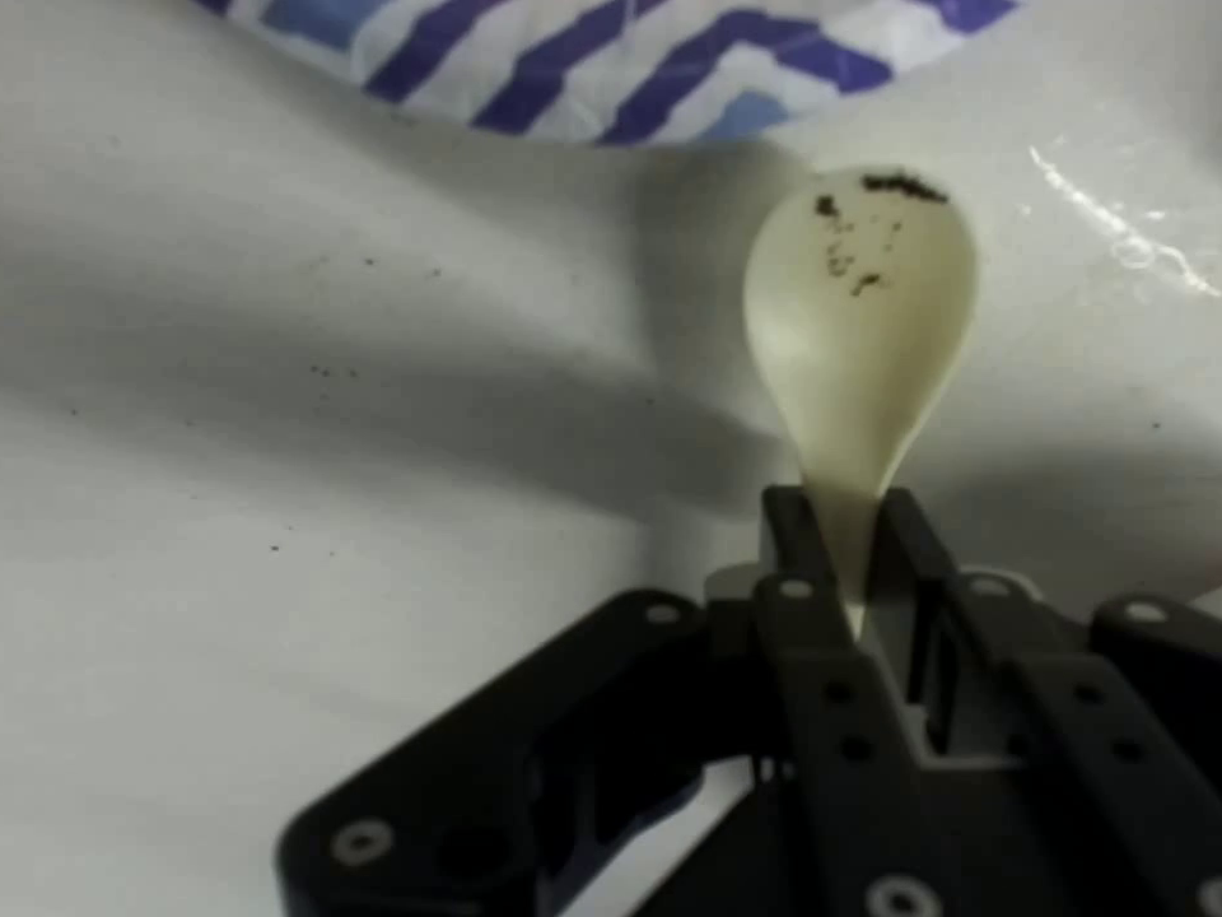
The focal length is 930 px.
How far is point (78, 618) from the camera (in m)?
0.220
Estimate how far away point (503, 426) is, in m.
0.182
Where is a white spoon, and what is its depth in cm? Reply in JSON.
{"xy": [845, 339], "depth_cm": 15.1}
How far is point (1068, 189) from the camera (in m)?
0.150
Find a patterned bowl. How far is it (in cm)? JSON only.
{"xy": [657, 65], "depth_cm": 10.4}
